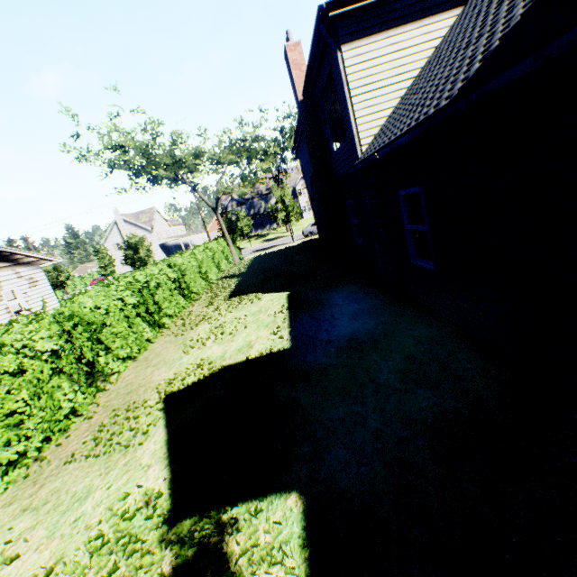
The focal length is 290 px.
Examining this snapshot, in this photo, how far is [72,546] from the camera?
3357 mm

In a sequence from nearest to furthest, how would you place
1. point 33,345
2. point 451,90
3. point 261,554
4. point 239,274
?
point 261,554 → point 451,90 → point 33,345 → point 239,274

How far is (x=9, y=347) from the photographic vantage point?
543 centimetres

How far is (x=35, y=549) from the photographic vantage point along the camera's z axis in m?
3.46

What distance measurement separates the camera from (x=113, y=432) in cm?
528

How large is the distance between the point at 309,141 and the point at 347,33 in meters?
4.81

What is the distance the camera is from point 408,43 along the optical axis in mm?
7023

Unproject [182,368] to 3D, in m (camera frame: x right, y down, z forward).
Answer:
(-2.67, 2.01, 7.27)

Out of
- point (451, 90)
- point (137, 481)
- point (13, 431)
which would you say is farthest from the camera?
point (13, 431)

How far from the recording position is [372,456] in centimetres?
331

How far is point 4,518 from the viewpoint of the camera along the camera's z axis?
13.4 ft

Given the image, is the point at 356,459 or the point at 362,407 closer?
the point at 356,459

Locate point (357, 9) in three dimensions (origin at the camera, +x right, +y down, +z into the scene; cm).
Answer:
(162, -654, 677)

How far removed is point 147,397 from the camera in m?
6.34

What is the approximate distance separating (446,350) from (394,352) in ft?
2.65

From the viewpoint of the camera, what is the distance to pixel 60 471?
4.73 m

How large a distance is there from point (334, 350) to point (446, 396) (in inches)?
93.7

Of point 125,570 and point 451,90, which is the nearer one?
point 125,570

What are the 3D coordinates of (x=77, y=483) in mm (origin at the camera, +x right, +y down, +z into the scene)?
(-3170, 2939, 4344)

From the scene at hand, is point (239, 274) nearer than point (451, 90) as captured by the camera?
No

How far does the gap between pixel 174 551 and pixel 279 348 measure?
161 inches

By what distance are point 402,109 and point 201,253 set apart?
51.3ft

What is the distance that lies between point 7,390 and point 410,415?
692cm
